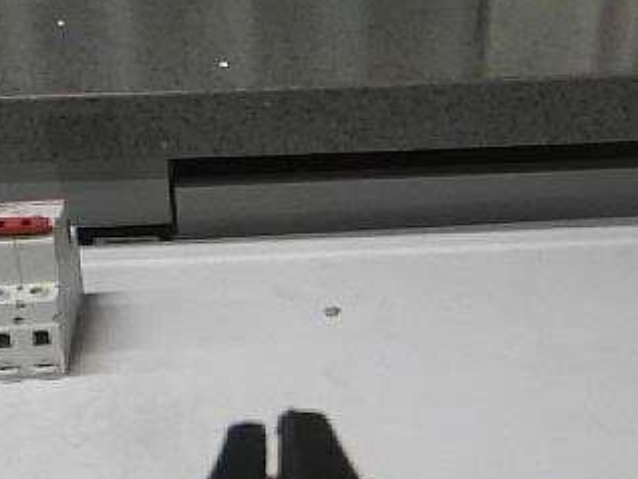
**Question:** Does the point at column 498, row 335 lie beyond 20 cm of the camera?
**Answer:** Yes.

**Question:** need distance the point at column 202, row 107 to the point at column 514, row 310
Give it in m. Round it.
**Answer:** 0.20

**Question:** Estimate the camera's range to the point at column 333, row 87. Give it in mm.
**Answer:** 544

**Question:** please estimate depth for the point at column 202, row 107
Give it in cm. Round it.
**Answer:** 54

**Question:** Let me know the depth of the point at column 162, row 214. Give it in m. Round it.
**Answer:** 0.58

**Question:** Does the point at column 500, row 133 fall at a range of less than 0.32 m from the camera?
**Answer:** No.

